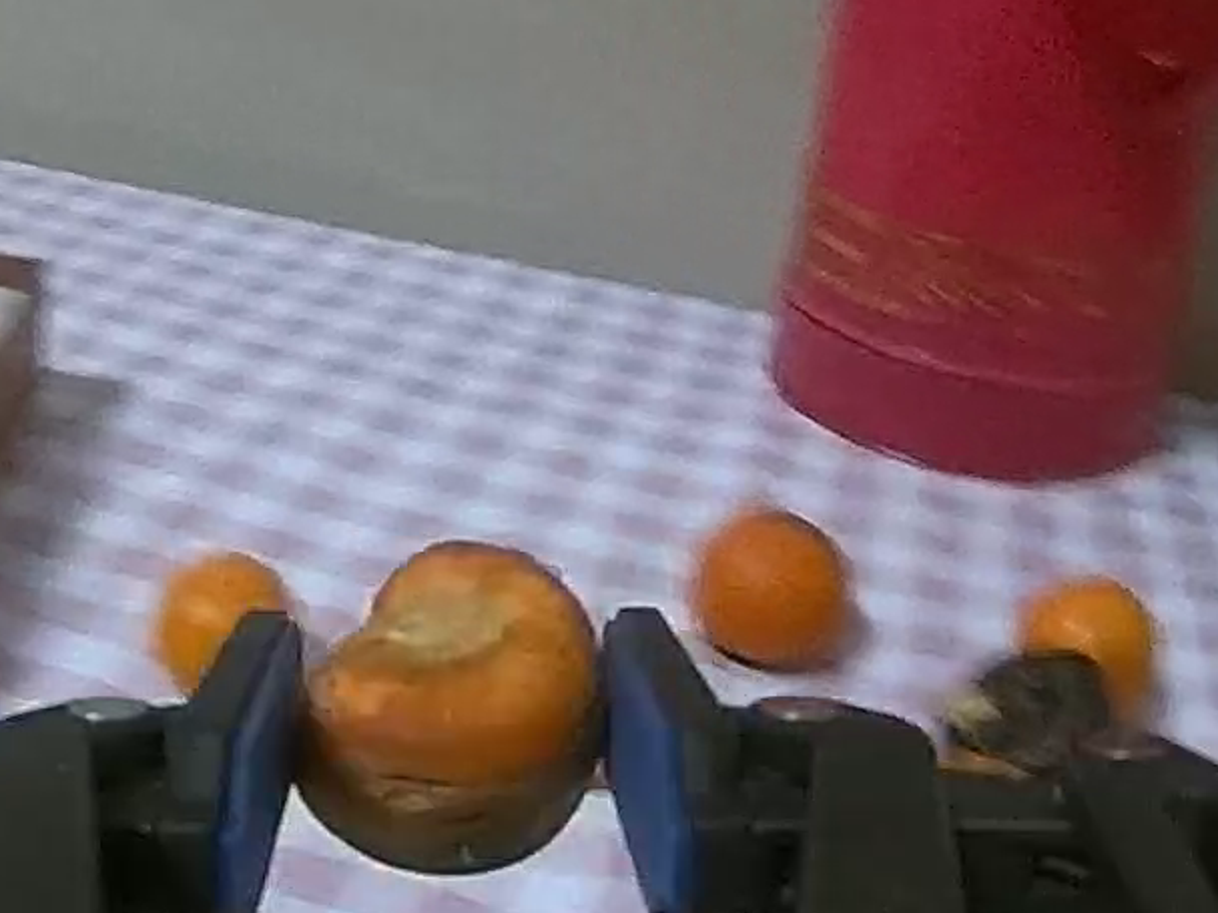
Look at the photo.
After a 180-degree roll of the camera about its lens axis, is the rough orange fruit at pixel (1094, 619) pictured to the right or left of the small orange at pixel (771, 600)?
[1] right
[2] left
2
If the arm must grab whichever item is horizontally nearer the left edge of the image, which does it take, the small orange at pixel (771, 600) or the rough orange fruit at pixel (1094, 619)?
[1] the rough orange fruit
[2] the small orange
2
